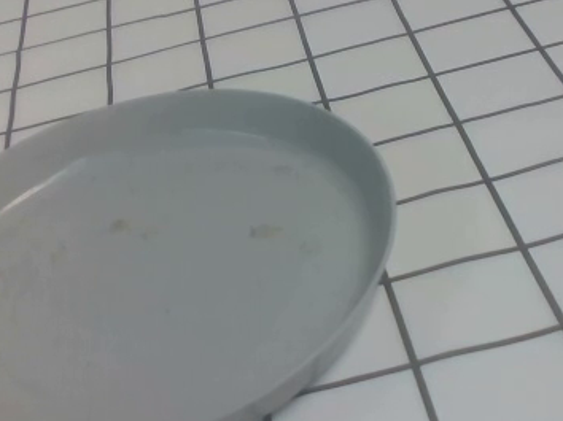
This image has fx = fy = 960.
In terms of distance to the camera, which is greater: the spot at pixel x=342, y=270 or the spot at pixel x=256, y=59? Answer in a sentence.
When the spot at pixel x=342, y=270 and the spot at pixel x=256, y=59 are compared by camera distance, the farther is the spot at pixel x=256, y=59.
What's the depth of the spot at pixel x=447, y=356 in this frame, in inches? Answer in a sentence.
Measured from the camera, the spot at pixel x=447, y=356 is 11.8 inches away.
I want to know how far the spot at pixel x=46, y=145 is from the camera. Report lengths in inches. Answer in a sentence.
The distance from the camera to the spot at pixel x=46, y=145 is 16.3 inches.
